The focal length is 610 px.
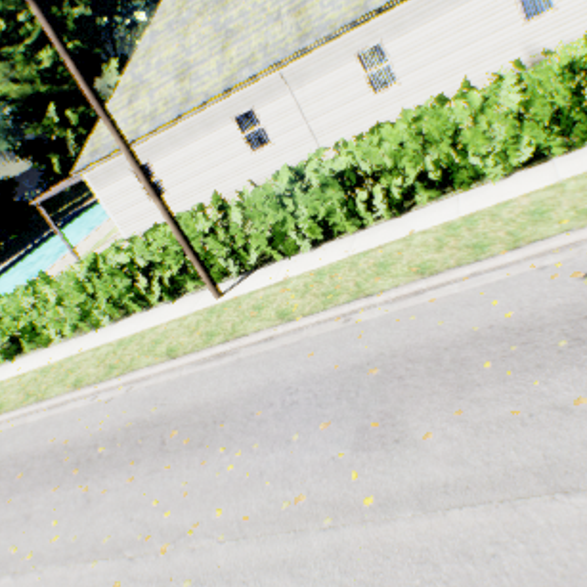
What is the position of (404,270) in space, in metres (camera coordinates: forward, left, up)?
(10.28, -1.86, 0.41)

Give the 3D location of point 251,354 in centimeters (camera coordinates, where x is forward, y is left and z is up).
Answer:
(1069, 73, -104)

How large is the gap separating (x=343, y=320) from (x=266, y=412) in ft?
7.11

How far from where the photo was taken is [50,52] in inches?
1843

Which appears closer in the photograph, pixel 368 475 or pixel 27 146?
pixel 368 475

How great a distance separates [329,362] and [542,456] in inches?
152

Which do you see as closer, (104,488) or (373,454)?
(373,454)

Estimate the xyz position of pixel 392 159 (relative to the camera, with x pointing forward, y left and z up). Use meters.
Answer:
(11.96, -1.95, 2.66)

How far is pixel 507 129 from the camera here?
11.0m

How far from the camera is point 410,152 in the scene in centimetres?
1176

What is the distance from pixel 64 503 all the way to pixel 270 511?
4146mm

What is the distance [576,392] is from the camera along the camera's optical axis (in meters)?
6.22

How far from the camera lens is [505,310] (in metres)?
8.06

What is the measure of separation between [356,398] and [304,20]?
16285 mm

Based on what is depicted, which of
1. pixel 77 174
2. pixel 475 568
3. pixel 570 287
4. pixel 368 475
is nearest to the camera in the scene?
pixel 475 568

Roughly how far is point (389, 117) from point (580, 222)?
511 inches

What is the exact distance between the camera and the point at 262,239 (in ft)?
44.8

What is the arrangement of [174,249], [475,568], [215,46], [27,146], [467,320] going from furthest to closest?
[27,146] > [215,46] > [174,249] > [467,320] > [475,568]

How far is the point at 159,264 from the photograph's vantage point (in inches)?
587

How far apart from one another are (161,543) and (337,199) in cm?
755

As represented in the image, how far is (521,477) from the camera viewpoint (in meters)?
5.68

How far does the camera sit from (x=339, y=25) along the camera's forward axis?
19450 mm

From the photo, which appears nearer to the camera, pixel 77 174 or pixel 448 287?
pixel 448 287
